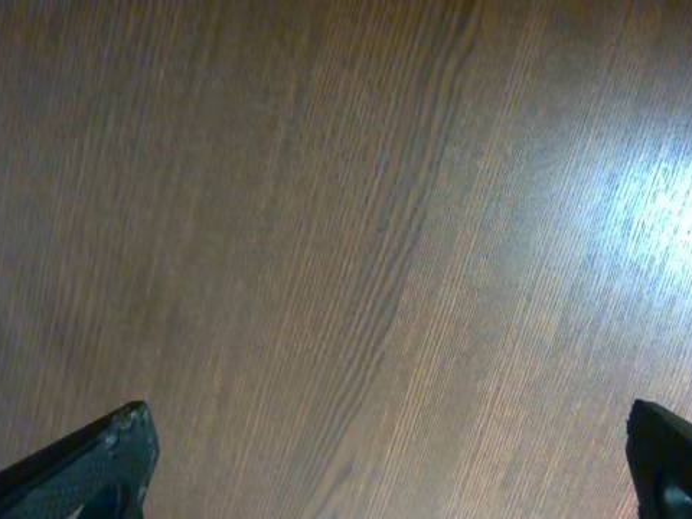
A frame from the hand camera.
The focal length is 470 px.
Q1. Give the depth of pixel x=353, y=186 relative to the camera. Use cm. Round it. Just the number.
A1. 28

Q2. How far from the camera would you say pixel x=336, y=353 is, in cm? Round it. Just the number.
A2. 29

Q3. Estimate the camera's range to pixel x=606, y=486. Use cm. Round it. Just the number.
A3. 30

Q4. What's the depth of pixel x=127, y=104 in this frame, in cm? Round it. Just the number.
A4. 28

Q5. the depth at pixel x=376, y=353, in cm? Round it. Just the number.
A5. 29

